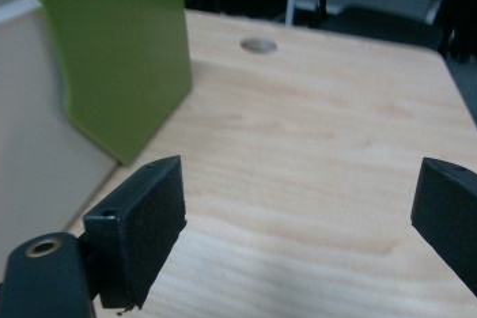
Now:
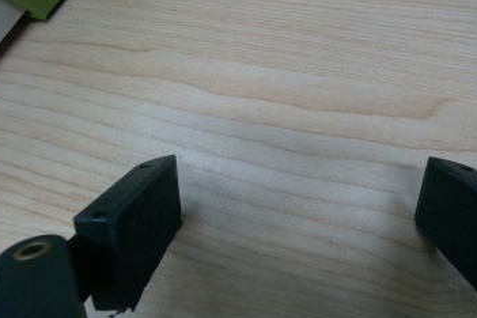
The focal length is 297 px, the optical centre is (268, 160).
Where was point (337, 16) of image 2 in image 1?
[325, 177]
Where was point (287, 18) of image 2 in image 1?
[292, 176]
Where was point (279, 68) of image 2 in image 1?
[288, 212]
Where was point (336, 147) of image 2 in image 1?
[327, 272]
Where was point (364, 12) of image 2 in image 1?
[342, 175]
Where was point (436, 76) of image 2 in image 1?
[390, 224]
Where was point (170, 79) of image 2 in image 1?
[214, 216]
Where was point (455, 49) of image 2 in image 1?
[402, 205]
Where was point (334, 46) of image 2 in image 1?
[324, 198]
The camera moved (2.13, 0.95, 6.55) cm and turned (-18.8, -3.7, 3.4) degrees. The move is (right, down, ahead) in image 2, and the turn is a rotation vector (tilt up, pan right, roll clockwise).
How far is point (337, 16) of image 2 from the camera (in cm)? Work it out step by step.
Match in image 1: (325, 177)
Lens distortion: small
Without the rotation = (325, 177) rotated by (18.8, 3.7, -3.4) degrees = (346, 73)
Shift in y = 73 - 16 = 57 px
Pixels from centre = 73 - 160 = -87 px
Depth = (focal length * move down - pixels from centre * move ahead) / shift = (297 * 0.95 - (-87) * 6.55) / 57 = (282.15 - (-569.85)) / 57 = 852 / 57 = 14.9 cm
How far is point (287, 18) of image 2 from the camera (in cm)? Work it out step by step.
Match in image 1: (292, 176)
Lens distortion: small
Without the rotation = (292, 176) rotated by (18.8, 3.7, -3.4) degrees = (311, 74)
Shift in y = 74 - 18 = 56 px
Pixels from centre = 74 - 160 = -86 px
Depth = (focal length * move down - pixels from centre * move ahead) / shift = (297 * 0.95 - (-86) * 6.55) / 56 = (282.15 - (-563.3)) / 56 = 845.45 / 56 = 15.1 cm
